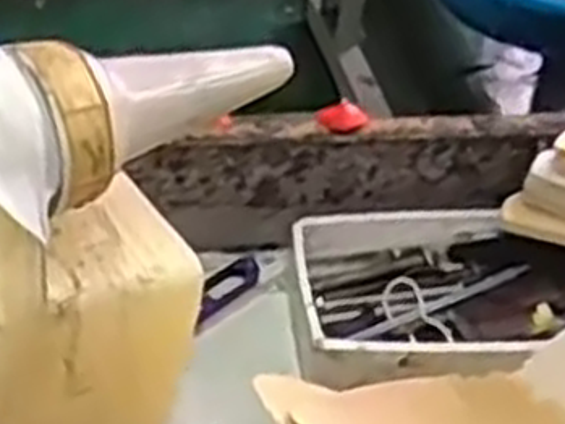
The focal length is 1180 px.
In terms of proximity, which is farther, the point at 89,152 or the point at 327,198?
the point at 327,198

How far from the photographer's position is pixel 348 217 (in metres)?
0.659

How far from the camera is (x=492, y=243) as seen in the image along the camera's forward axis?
2.202 ft

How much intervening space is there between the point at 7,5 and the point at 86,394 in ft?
5.472

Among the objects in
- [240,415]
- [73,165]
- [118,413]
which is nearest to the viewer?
[73,165]

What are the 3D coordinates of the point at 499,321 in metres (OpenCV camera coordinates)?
(0.114, 0.058, 0.631)

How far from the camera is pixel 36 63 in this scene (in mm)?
460

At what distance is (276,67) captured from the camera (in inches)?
21.64

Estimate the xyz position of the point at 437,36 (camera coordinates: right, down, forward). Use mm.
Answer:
(286, -325, 2217)

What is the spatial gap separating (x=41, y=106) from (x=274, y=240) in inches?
10.24

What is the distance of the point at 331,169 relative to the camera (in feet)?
2.184

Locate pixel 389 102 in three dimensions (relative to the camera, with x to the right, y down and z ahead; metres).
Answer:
(0.176, -0.181, 1.978)

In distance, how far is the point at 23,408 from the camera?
50.1 centimetres

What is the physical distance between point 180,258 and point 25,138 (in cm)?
10.2

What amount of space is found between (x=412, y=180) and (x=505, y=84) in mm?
1660

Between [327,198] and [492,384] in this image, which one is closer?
[492,384]

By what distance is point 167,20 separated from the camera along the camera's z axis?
2179 millimetres

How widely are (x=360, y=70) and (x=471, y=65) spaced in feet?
1.072

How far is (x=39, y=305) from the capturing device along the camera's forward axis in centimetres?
47.0

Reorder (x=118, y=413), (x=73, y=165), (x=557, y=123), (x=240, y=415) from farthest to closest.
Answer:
1. (x=557, y=123)
2. (x=240, y=415)
3. (x=118, y=413)
4. (x=73, y=165)

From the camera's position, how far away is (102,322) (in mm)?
497

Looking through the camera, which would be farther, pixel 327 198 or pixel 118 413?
pixel 327 198

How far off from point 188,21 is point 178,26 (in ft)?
0.066
